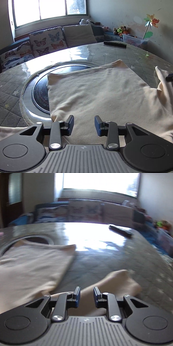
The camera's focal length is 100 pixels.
### closer one? the spot at pixel (x=155, y=144) / the round quilted desk at (x=130, y=53)
the spot at pixel (x=155, y=144)

### depth from camera for the spot at pixel (x=79, y=61)
Round it.
around 41 centimeters

### For this image, determine the depth of the spot at pixel (x=163, y=77). Round it.
around 27 centimeters

### What's nearer the camera in this picture, the spot at pixel (x=137, y=80) or the spot at pixel (x=27, y=120)?
the spot at pixel (x=27, y=120)

### Now determine: the spot at pixel (x=1, y=123) or the spot at pixel (x=63, y=39), which is farther from the camera?
the spot at pixel (x=63, y=39)

### Between the round quilted desk at (x=130, y=53) and the spot at pixel (x=163, y=77), what's the distance? Round it.
around 29 centimeters

